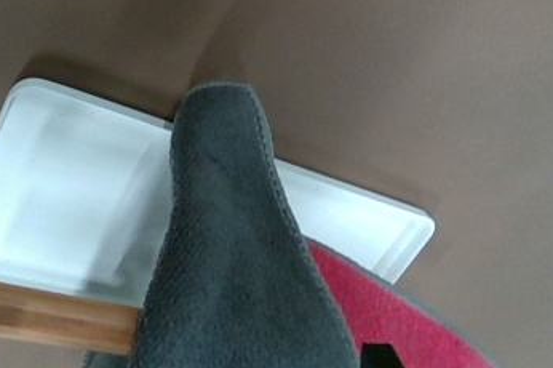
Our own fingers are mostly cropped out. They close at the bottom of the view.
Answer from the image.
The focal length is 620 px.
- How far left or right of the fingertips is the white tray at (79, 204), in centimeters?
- 5.4 centimeters to the left
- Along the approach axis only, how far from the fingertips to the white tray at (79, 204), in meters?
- around 0.123 meters
